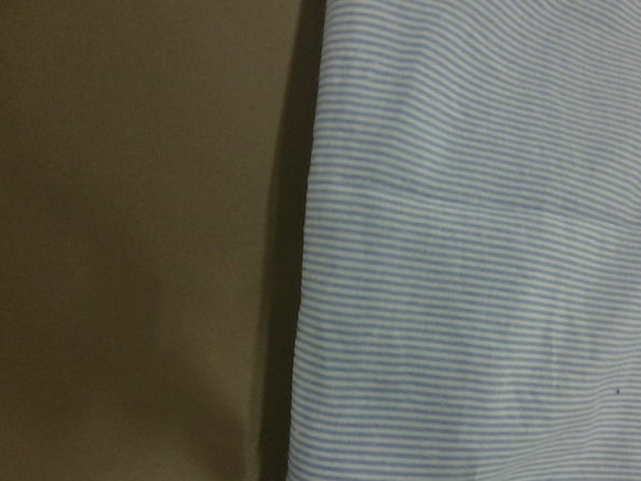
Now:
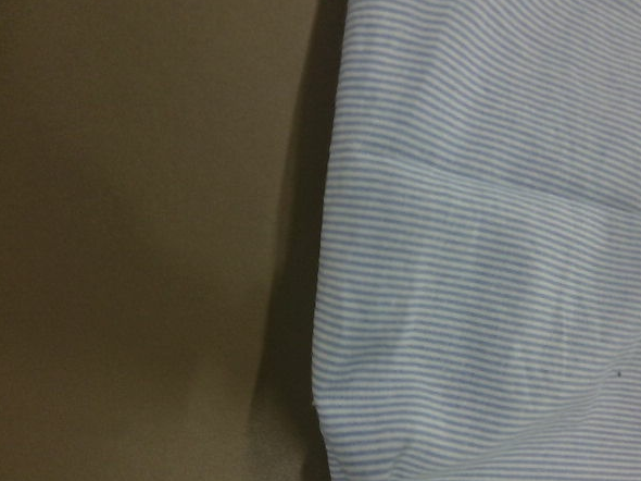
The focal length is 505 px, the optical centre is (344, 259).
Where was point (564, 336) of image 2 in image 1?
[553, 357]
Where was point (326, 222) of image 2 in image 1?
[306, 252]
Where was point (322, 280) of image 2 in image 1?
[303, 310]
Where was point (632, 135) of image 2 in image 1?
[619, 147]
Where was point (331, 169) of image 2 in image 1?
[310, 200]
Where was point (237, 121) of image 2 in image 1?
[216, 151]
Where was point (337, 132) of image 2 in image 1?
[315, 163]
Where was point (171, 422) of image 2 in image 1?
[159, 457]
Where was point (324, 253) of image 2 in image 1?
[305, 283]
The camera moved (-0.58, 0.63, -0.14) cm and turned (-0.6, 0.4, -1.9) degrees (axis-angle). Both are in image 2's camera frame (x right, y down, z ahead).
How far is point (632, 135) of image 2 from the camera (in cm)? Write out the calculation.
Same point in image 1: (619, 147)
Lens distortion: small
With the camera's turn undone = (619, 147) rotated by (0.6, -0.4, 1.9) degrees = (619, 151)
Disparity in y = 151 - 135 = 16 px
Pixels from centre = 151 - 259 = -108 px
Depth = (focal length * move down - pixels from centre * move ahead) / disparity = (505 * 0.63 - (-108) * (-0.14)) / 16 = (318.15 - 15.12) / 16 = 303.03 / 16 = 18.9 cm
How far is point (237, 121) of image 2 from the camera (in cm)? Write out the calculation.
Same point in image 1: (216, 151)
Lens distortion: small
With the camera's turn undone = (216, 151) rotated by (0.6, -0.4, 1.9) degrees = (216, 141)
Disparity in x = 216 - 237 = -21 px
Pixels from centre = 216 - 344 = -128 px
Depth = (focal length * move right - pixels from centre * move ahead) / disparity = (505 * (-0.58) - (-128) * (-0.14)) / (-21) = (-292.9 - 17.92) / (-21) = -310.82 / (-21) = 14.8 cm
